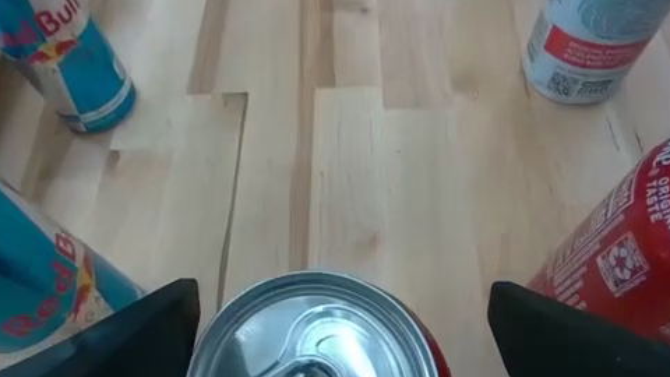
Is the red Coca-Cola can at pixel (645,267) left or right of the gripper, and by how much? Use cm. 7.9 centimeters right, approximately.
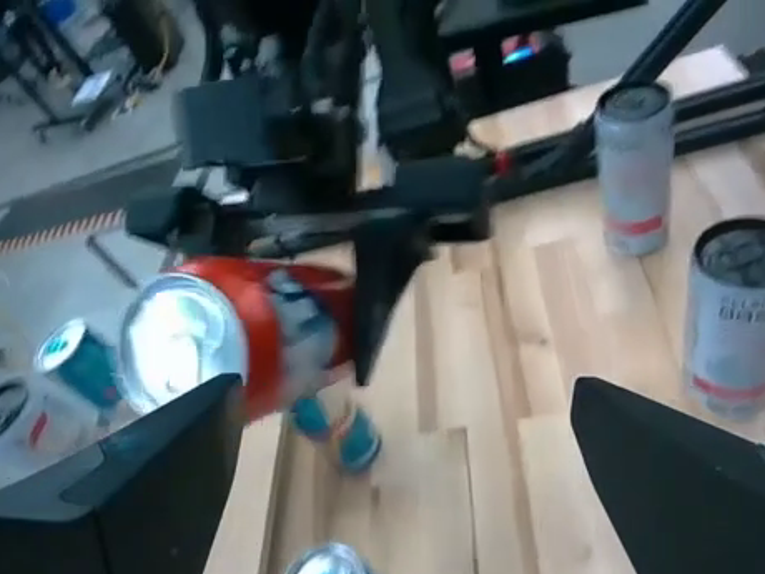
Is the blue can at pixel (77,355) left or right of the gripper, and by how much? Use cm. 25.1 centimeters left, approximately.
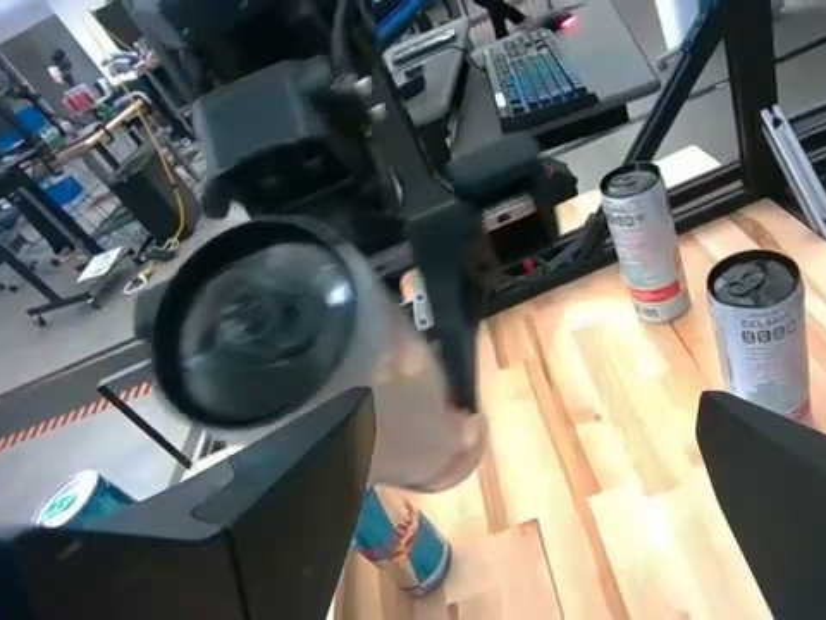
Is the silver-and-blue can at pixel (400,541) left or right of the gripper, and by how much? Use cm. 7.4 centimeters left, approximately.
